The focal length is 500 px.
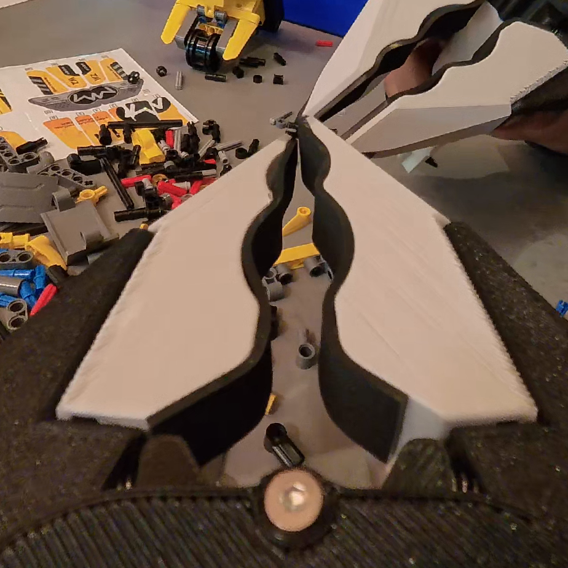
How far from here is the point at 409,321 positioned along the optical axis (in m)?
0.079

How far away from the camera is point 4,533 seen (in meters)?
0.060

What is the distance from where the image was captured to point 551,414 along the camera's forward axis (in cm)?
6.8

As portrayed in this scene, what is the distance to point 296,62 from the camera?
40.4 centimetres

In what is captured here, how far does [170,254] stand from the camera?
0.299ft

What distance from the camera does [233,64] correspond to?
388 millimetres

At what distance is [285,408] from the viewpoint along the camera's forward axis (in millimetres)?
204

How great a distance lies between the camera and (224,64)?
385 mm

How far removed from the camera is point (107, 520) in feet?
0.186
